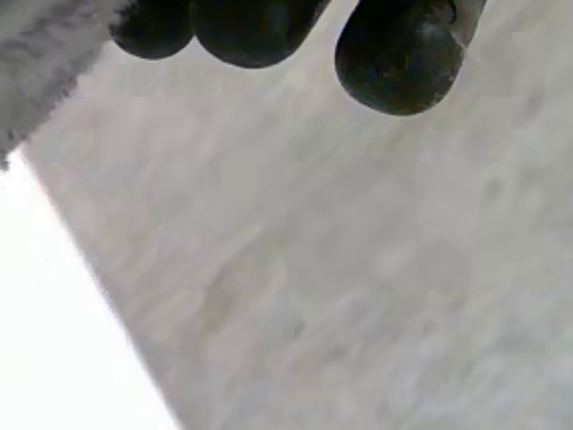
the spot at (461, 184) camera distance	67.8 centimeters.
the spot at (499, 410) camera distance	65.6 centimeters.
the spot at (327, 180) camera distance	72.3 centimeters.
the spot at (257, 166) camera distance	75.1 centimeters.
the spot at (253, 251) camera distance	74.7 centimeters.
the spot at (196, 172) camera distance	77.7 centimeters.
